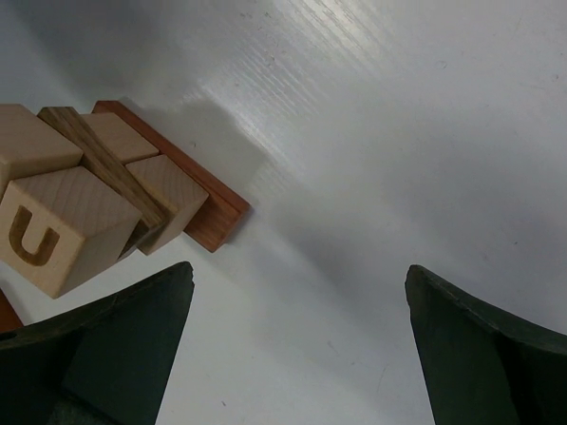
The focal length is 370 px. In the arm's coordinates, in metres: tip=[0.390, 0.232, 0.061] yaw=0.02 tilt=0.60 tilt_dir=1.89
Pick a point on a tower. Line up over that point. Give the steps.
Tower: pixel (105, 200)
Where the gripper would land: (320, 235)
Offset right in the image ≈ -0.064 m
Offset up in the image ≈ 0.032 m
Image right, in the arm's axes = (cos(yaw), sin(yaw)) = (cos(0.02), sin(0.02)) = (1.000, 0.020)
Image up, in the arm's axes = (-sin(yaw), cos(yaw)) = (-0.020, 1.000)
Move = offset right * image right + offset up * image up = -0.064 * (1.000, 0.020) + 0.032 * (-0.020, 1.000) = (-0.065, 0.031) m
Goal = tip + move = (0.390, 0.232) + (-0.065, 0.031) = (0.325, 0.263) m
Distance to move = sqrt((-0.065)^2 + 0.031^2) = 0.072 m
Lined up already (within 0.02 m)? 0.072 >= 0.02, so no
